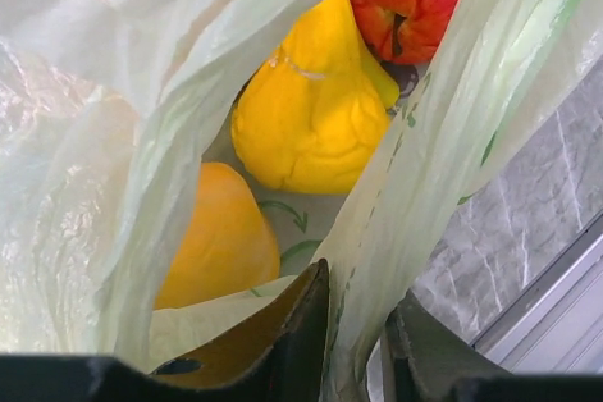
### So in this frame, is the bag at (x=114, y=44) off to the left or the right of the gripper?
Left.

### Is a 50 millimeters forward movement of the gripper going to overshoot the bag at (x=114, y=44) with the fingertips? Write 1 for yes and 0 for no.
0

